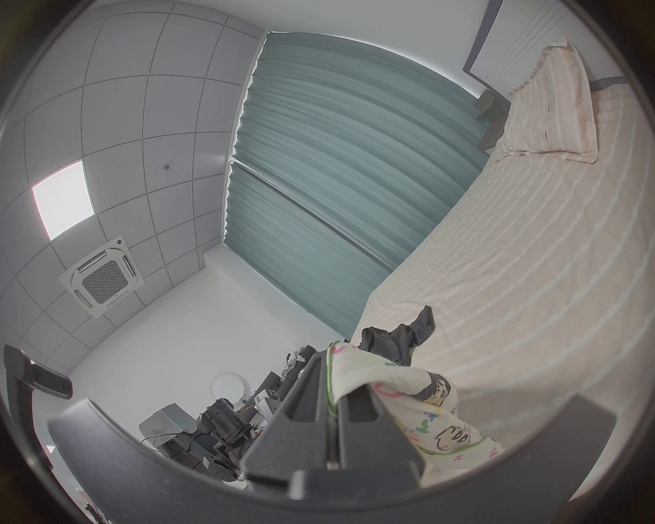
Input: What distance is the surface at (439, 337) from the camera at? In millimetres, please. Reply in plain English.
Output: Seen from the camera, the surface at (439, 337) lies at a depth of 473 mm.
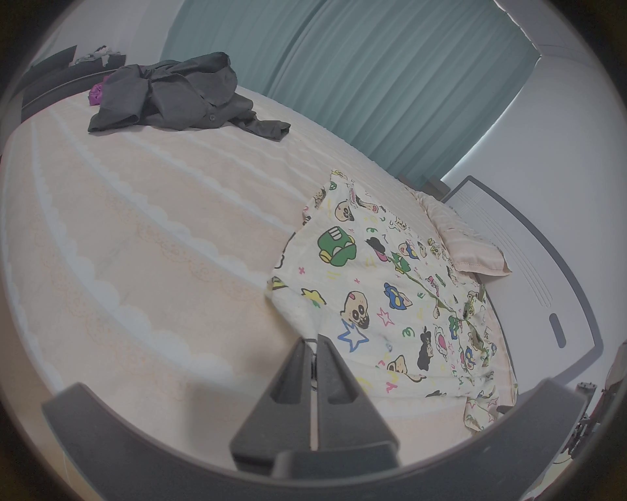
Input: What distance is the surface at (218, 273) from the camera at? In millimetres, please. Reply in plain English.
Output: Seen from the camera, the surface at (218, 273) lies at a depth of 119 mm.
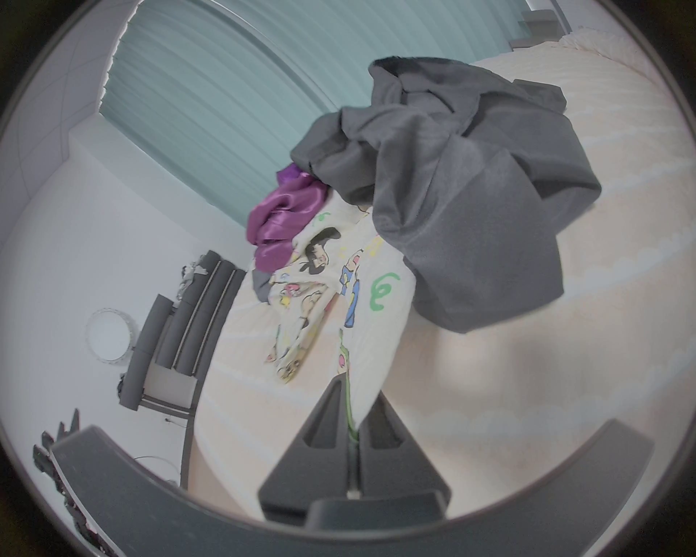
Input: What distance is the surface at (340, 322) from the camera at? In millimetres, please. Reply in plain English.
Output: Seen from the camera, the surface at (340, 322) lies at a depth of 185 mm.
